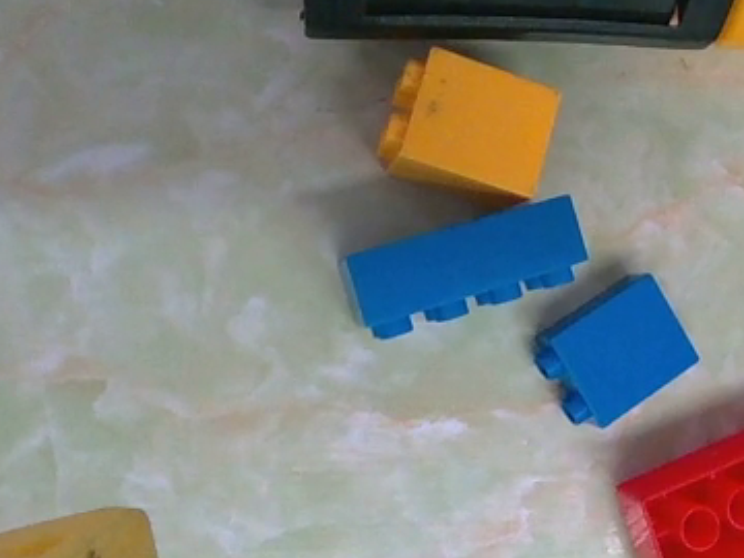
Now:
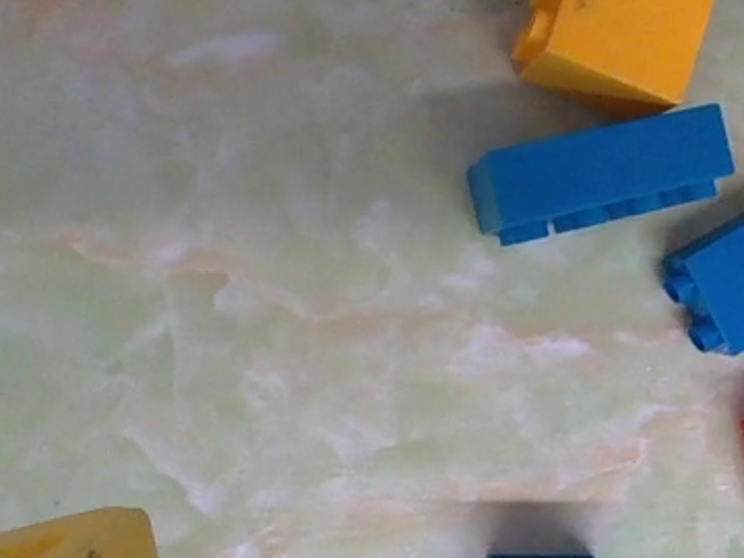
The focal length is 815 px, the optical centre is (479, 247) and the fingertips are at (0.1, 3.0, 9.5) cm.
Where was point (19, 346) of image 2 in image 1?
out of view
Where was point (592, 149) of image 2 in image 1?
[452, 244]
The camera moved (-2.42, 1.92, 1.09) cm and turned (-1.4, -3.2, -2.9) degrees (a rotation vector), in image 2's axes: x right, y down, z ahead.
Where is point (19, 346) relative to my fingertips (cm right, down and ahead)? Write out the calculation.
Same point in image 1: out of view, so can't triangulate
Depth by eye ≈ 20.8 cm
Right of the camera ≈ -11.9 cm
Down from the camera ≈ 2.5 cm
From the fingertips = (right, down, depth) − fingertips = (-11.9, 2.5, 20.8) − (0.1, 3.0, 9.5) = (-12.0, -0.5, 11.3) cm
If I closed now, would that point be between the fingertips? no
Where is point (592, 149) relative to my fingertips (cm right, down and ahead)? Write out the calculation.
Same point in image 1: (452, 244)
Lens distortion: small
Corrected for the turn = (452, 244) rotated by (1.4, 3.2, 2.9) degrees = (498, 224)
Shift in x = 498 − 592 = -94 px
Pixels from centre = 498 − 479 = 19 px
Depth = (focal length × move right − pixels from centre × move ahead) ÷ shift = (815 × (-2.42) − 19 × 1.09) ÷ (-94) = (-1972.3 − 20.71) ÷ (-94) = -1993.01 ÷ (-94) = 21.2 cm
Right of the camera = (x − centre x) × depth ÷ focal length = (592 − 479) × 21.2 ÷ 815 = 2.9 cm
Down from the camera = (y − centre y) × depth ÷ focal length = (149 − 247) × 21.2 ÷ 815 = -2.5 cm
From the fingertips = (right, down, depth) − fingertips = (2.9, -2.5, 21.2) − (0.1, 3.0, 9.5) = (2.8, -5.5, 11.7) cm
If I closed now, would that point be between the fingertips? no
